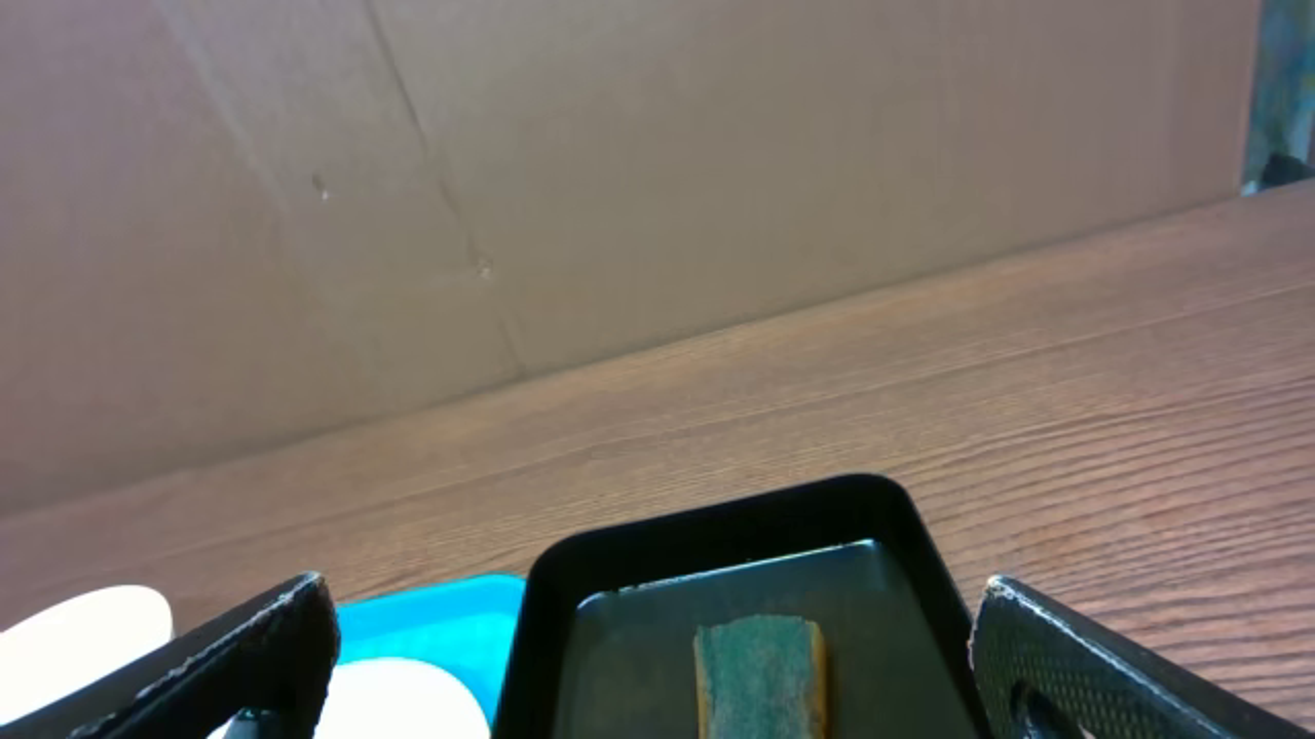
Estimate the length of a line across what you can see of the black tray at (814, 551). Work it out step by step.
Physical span ~ 19.3 cm
Edges: (522, 607), (964, 607)
Span in pixels = 964 - 522 = 442 px
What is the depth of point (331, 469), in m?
0.602
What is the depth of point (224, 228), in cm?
59.3
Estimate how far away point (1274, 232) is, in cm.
49.6
